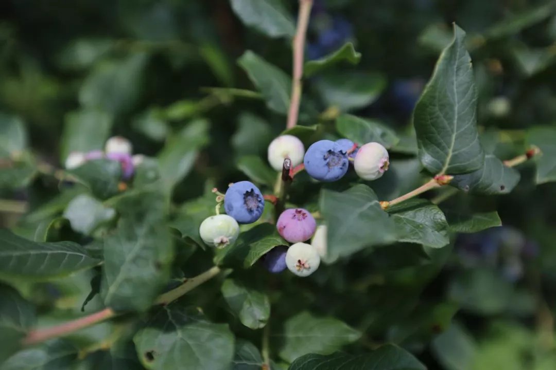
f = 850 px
(1) Length of the straight line joining the berry cluster at (292, 218) and the blue blueberry at (244, 202)?
Solution: 1.7cm.
(2) Tell me the distance from the viewpoint to the blue blueberry at (244, 202).
A) 6.1cm
B) 27.1cm
C) 12.9cm
D) 2.9cm
Solution: B
(3) I need to know: is the green leaf at (450, 114) over 21cm from the camera?
A) No
B) Yes
Solution: B
